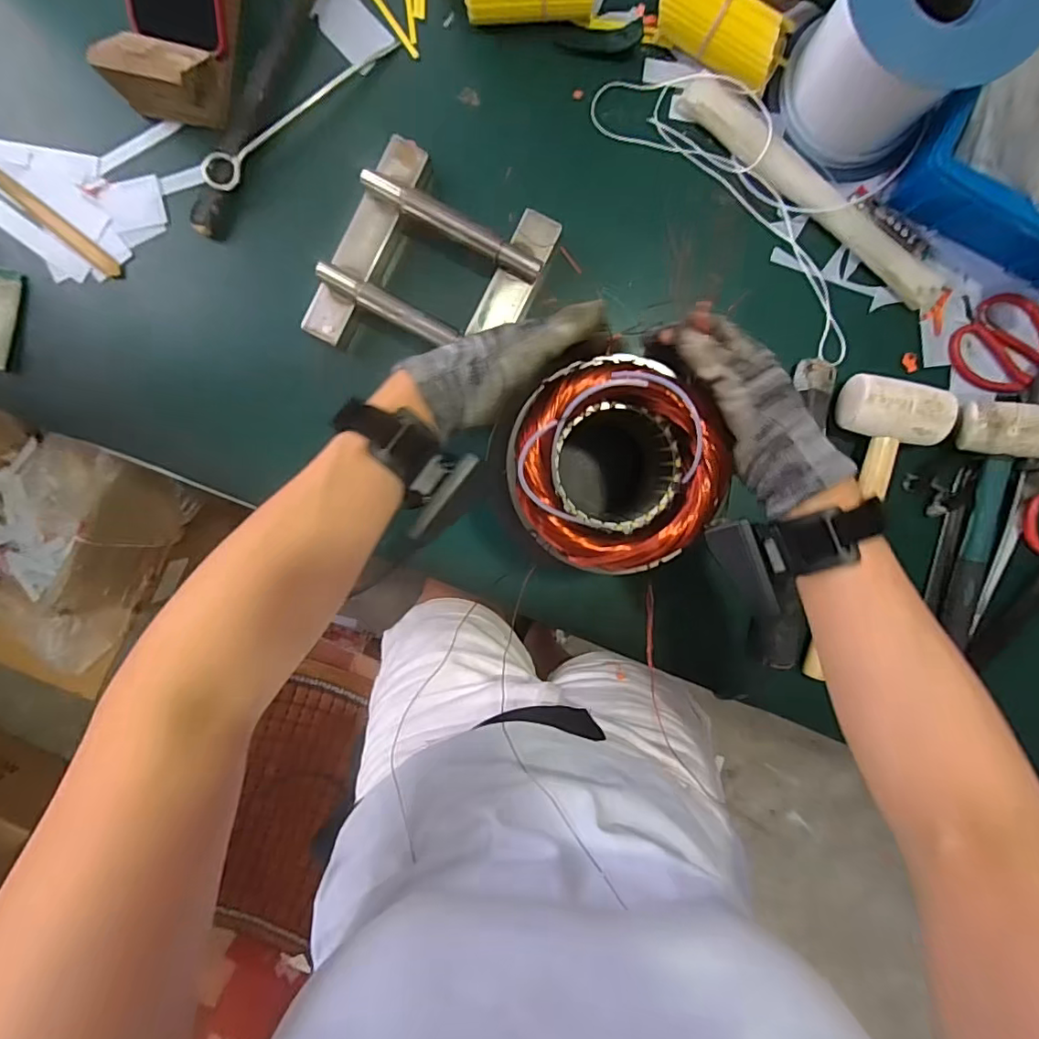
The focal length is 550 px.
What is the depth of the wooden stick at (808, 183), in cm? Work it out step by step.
Endpoints: (686, 85), (939, 299)
Real size ≈ 31.2 cm
Size in the image = √((939 − 686)² + (299 − 85)²) = 331 px
Distance = focal length × real size ÷ size in the image = 550 × 31.2 ÷ 331 = 51.8 cm
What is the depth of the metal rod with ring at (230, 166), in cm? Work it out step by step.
Endpoints: (216, 192), (387, 45)
Real size ≈ 20.8 cm
Size in the image = √((387 − 216)² + (192 − 45)²) = 225 px
Distance = focal length × real size ÷ size in the image = 550 × 20.8 ÷ 225 = 50.8 cm
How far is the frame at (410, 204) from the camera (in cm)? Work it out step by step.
Endpoints: (423, 149), (328, 345)
Real size ≈ 20.0 cm
Size in the image = √((423 − 328)² + (345 − 149)²) = 218 px
Distance = focal length × real size ÷ size in the image = 550 × 20.0 ÷ 218 = 50.5 cm
